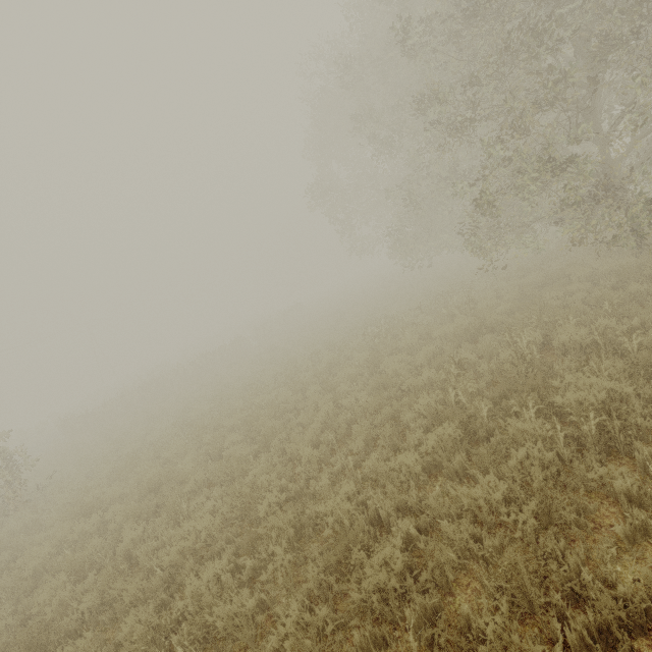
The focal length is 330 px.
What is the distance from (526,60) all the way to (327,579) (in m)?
10.9

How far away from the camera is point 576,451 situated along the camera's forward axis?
4477mm

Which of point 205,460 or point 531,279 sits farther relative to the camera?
point 531,279

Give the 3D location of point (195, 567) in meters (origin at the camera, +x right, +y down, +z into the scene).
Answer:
(-2.12, 3.91, 5.27)

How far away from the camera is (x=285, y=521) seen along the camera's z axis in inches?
189

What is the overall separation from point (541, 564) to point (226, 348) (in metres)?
25.9

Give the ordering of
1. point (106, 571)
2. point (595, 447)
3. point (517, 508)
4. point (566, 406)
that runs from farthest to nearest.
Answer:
1. point (106, 571)
2. point (566, 406)
3. point (595, 447)
4. point (517, 508)

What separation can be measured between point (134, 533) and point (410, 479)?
5731 mm

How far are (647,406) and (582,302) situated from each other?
4.74 metres

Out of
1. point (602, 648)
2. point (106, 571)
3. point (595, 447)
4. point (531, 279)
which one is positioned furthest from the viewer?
point (531, 279)

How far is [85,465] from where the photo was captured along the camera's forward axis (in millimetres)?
14039

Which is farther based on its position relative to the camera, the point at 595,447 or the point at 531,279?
the point at 531,279

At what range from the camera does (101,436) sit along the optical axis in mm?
18844

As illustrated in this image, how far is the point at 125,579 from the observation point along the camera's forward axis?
5367 mm

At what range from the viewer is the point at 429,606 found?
3328 mm

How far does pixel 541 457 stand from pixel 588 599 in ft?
5.11

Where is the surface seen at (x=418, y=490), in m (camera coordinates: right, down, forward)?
(1.47, 2.62, 5.18)

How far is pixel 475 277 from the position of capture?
16656mm

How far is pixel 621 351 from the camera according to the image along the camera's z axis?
6.07 metres

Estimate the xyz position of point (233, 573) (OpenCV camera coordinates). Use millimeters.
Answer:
(-1425, 3819, 5039)

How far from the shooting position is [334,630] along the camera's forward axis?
12.1ft

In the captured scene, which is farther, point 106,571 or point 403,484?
point 106,571
